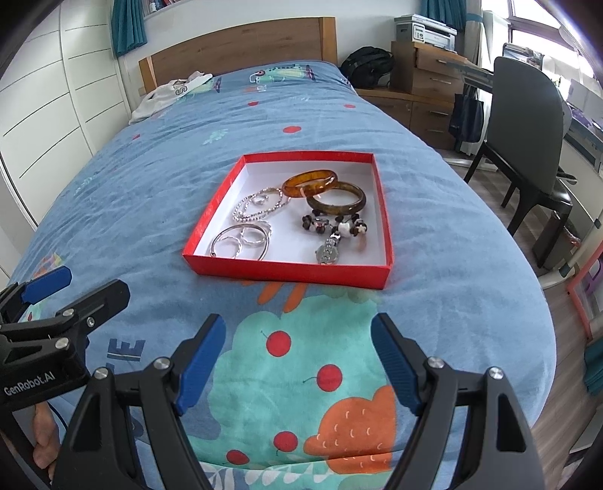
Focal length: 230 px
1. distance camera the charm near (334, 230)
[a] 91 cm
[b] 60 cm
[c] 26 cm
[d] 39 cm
c
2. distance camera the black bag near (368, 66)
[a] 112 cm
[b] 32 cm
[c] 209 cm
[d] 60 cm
a
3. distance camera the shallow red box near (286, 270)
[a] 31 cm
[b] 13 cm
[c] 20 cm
c
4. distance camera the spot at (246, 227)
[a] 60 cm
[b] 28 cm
b
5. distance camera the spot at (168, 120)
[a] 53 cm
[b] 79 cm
b
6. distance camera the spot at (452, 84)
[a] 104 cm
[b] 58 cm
a
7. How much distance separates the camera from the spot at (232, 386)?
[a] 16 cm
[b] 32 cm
a
